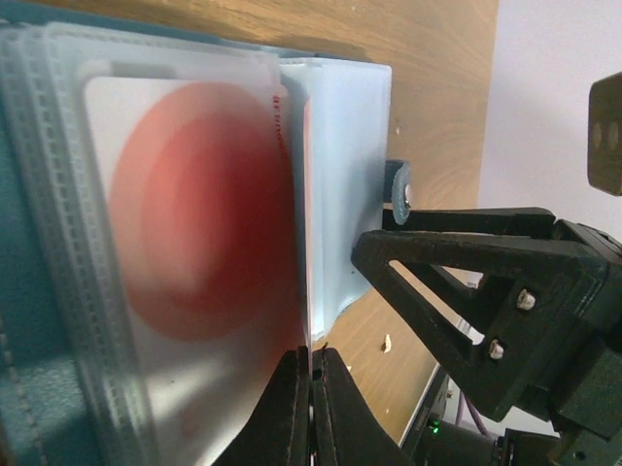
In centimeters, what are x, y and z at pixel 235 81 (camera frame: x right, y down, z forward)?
(-1.6, -3.3, 8.0)

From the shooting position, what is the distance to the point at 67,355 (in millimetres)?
62

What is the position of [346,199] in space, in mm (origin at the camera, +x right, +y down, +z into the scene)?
(13, -14, 138)

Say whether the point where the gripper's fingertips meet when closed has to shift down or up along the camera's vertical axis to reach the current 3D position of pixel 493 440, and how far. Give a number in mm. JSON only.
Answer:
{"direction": "down", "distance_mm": 148}

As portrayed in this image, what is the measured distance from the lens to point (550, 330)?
117 mm

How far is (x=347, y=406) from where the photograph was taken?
0.212 ft

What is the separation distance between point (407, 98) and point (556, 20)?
1.250 feet

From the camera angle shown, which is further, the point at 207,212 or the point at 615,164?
the point at 615,164

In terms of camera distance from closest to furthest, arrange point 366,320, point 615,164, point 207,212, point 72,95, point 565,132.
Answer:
point 72,95 → point 207,212 → point 615,164 → point 366,320 → point 565,132

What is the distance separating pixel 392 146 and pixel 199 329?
0.15 m

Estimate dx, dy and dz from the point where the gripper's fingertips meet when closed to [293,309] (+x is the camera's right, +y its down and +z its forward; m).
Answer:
(-0.006, -0.011, 0.027)

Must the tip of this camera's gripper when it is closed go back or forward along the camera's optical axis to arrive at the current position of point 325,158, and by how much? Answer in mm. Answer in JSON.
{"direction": "forward", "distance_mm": 24}

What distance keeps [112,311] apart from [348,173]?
0.305ft

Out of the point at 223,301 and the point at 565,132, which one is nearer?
the point at 223,301

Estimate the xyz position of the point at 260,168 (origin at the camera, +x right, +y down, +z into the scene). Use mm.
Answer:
(-12, -17, 94)

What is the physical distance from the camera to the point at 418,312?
147mm

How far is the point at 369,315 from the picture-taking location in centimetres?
21.0

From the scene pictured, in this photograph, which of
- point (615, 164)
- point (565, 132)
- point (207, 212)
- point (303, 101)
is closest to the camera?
point (207, 212)

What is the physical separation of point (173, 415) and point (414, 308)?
98 mm

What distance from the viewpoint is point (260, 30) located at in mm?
103

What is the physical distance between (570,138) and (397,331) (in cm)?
39.0

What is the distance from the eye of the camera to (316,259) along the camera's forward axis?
126mm

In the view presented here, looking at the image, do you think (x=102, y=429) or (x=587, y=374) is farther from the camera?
(x=587, y=374)

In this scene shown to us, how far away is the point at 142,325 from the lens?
67 millimetres

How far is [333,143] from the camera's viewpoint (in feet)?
0.40

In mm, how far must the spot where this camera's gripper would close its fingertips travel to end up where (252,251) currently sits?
34

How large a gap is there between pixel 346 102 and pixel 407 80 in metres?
0.10
